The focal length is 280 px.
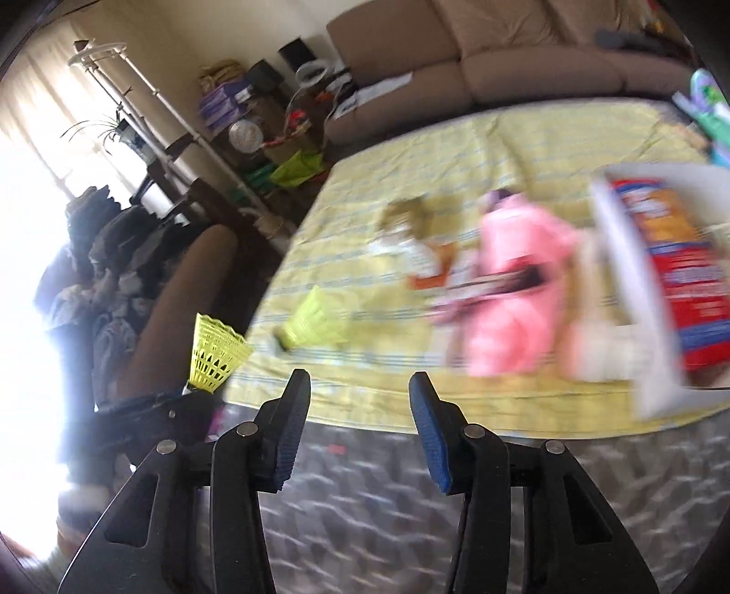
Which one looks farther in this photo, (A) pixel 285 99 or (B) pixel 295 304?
(A) pixel 285 99

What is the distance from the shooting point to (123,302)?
63.9cm

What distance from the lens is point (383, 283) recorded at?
0.305m

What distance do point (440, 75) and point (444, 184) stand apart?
0.878 m

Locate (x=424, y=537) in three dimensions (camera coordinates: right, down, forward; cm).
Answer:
(4.6, 16.4, 14.3)

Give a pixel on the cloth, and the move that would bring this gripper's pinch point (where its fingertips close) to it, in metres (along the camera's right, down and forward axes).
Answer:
(456, 151), offset (0.157, -0.281, 0.256)

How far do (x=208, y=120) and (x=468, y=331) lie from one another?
2.045m

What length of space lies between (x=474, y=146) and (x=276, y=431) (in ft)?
1.512

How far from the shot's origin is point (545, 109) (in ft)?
1.128

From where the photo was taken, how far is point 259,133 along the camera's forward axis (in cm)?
138.3

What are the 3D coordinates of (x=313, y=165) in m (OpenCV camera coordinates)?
(-0.221, -0.672, 1.245)

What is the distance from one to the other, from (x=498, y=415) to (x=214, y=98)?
2064 millimetres

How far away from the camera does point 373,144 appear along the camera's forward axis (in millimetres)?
975

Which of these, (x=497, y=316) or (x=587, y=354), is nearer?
(x=587, y=354)

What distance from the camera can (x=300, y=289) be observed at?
381 mm

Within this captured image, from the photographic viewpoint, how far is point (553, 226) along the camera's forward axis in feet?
0.572

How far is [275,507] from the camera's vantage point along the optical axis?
0.684 feet

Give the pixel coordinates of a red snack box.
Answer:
[662, 256]
